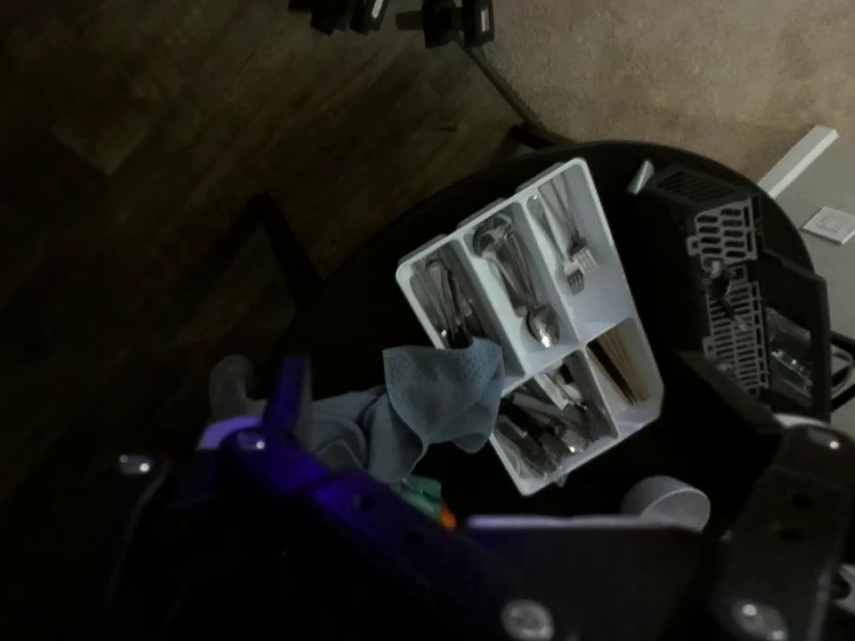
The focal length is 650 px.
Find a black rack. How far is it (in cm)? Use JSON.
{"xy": [731, 284], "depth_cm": 85.2}
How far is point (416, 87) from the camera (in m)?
1.33
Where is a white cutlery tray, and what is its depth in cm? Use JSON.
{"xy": [579, 330], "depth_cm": 90.2}
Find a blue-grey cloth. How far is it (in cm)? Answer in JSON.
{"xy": [441, 393], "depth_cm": 88.8}
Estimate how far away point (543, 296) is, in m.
0.87
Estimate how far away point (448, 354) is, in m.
0.85
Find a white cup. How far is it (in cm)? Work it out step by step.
Location: (667, 503)
Endpoints: (625, 494), (711, 508)
Span in pixels = sqrt((711 - 625)^2 + (508 - 494)^2) = 87 px
Real span: about 17.4 cm
Depth = focal length * real span / span in pixels = 650 * 17.4 / 87 = 130.0 cm
